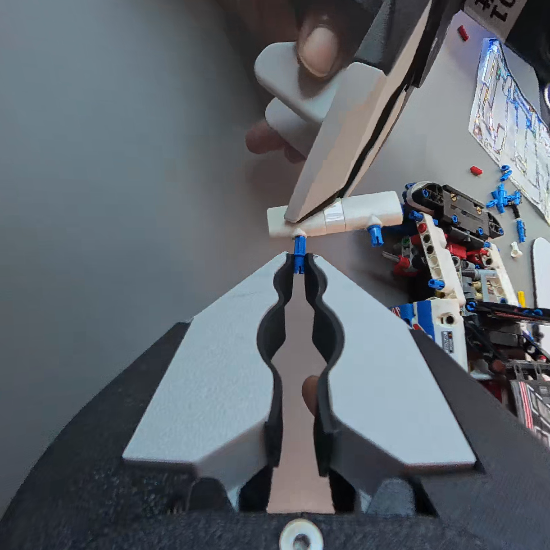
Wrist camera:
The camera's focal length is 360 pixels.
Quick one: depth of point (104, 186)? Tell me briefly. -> Roughly 159 mm.
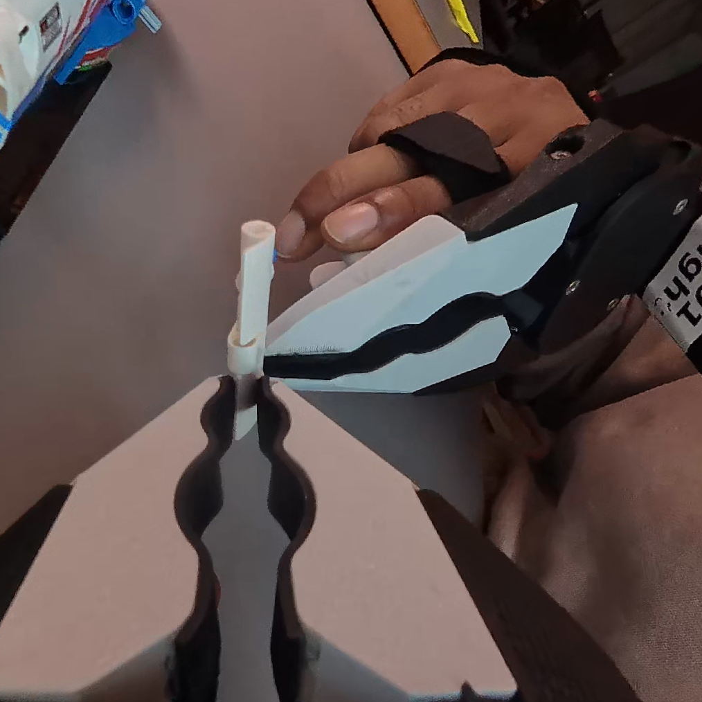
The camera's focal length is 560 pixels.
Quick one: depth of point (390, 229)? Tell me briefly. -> Roughly 180 mm.
